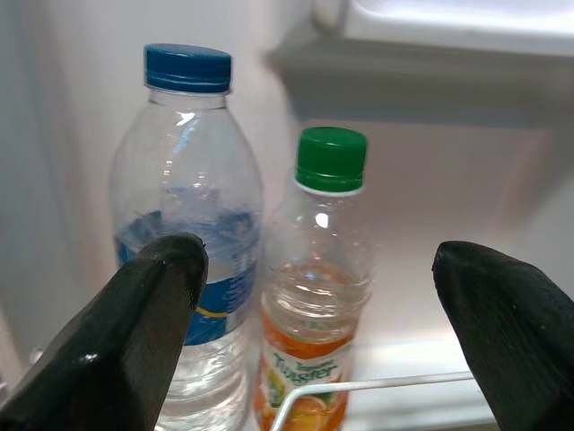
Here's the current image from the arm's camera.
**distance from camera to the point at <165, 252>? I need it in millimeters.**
78 mm

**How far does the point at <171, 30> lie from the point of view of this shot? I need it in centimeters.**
17.2 cm

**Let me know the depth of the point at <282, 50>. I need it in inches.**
7.3 in

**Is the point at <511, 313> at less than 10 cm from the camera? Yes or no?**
Yes

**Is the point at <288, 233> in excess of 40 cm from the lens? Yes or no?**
No

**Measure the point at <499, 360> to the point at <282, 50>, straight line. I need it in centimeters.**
16.7 cm

